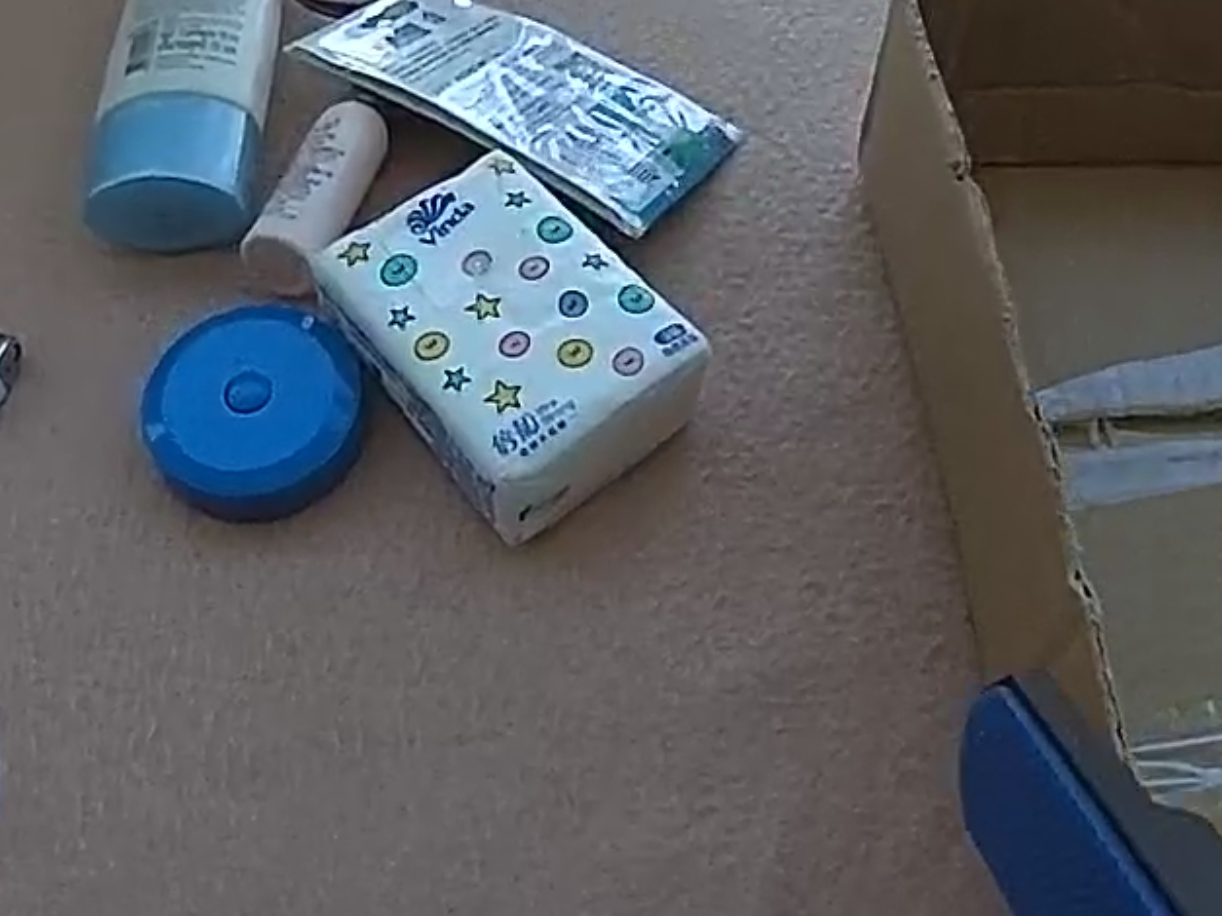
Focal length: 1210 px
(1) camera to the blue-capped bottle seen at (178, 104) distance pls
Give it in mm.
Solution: Around 293 millimeters.
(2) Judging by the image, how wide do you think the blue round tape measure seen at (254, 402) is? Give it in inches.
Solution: Around 1.9 inches.
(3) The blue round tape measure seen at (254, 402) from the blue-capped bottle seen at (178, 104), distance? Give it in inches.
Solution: Around 3.4 inches.
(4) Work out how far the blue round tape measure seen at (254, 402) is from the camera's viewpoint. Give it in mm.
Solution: Around 257 millimeters.
